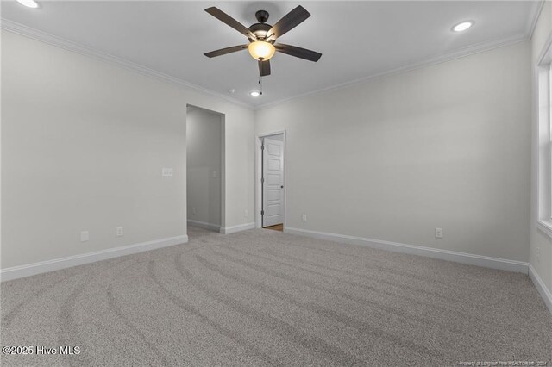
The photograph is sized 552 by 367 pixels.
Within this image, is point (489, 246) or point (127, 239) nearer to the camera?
point (489, 246)

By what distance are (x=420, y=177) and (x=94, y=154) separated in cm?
454

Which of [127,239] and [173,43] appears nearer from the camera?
[173,43]

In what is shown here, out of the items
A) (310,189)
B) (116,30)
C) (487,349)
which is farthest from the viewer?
(310,189)

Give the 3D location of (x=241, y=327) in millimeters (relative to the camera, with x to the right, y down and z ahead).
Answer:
(-251, 1063, 1824)

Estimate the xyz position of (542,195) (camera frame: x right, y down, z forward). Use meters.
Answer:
(2.63, 0.12, 2.46)

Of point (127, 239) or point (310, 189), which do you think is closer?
point (127, 239)

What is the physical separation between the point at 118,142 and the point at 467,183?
15.7 ft

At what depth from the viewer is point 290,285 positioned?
2.57 metres

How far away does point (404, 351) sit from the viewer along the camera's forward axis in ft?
5.18

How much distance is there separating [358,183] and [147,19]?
11.9 feet

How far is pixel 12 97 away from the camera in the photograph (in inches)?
107

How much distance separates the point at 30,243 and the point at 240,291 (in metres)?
2.51

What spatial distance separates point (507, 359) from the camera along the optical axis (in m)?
1.50

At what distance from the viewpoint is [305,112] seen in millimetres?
4891

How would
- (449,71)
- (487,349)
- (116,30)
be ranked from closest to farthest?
(487,349) → (116,30) → (449,71)

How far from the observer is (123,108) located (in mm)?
3600

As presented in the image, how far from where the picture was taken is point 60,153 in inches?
120

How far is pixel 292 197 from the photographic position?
5.05 m

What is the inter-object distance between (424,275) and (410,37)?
9.15 feet

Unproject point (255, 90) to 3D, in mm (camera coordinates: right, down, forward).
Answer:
(-382, -1747, 4672)

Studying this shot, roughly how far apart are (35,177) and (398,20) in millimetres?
4392

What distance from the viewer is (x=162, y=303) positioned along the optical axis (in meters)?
2.18
